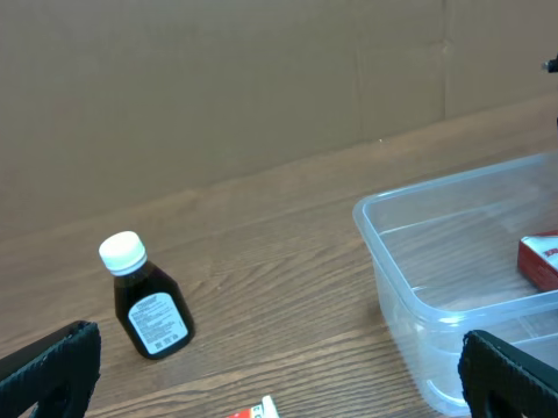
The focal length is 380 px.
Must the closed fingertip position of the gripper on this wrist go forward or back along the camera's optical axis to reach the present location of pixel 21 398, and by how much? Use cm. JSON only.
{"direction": "back", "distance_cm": 2.7}

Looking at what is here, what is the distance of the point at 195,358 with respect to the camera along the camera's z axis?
313 mm

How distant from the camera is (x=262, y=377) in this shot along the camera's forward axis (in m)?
0.284

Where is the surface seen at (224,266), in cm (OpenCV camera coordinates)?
(-5.9, 6.3, 41.4)

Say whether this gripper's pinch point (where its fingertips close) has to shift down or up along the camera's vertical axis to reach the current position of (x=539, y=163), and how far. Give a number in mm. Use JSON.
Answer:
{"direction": "up", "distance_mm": 69}

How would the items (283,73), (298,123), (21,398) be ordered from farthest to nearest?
(298,123) > (283,73) > (21,398)

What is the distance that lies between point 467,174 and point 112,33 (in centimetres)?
46.4

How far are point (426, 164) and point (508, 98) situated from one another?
0.872ft

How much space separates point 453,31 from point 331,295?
472mm

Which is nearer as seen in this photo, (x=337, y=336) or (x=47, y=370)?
(x=47, y=370)

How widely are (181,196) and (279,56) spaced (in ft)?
0.847

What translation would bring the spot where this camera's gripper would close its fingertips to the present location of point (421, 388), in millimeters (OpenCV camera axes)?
(92, 81, 144)

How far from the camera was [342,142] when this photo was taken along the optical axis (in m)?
0.623

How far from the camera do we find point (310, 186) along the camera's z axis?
0.528 m

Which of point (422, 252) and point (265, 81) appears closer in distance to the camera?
point (422, 252)

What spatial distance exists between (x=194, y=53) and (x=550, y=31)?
0.560 metres

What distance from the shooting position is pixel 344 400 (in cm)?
25.5

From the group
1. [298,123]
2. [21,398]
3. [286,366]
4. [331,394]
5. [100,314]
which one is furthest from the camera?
[298,123]

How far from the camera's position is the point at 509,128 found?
54.5cm

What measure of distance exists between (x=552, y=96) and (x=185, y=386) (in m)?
0.694

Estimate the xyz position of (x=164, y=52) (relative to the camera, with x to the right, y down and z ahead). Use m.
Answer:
(-0.156, -0.213, 0.514)

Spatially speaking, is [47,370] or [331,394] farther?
[331,394]

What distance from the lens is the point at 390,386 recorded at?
256 millimetres

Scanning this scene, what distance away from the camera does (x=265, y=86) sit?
55.8cm

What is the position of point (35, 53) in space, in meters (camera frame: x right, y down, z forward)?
(-0.316, -0.202, 0.487)

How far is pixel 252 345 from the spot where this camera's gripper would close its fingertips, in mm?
232

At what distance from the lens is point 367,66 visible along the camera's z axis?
57.2 centimetres
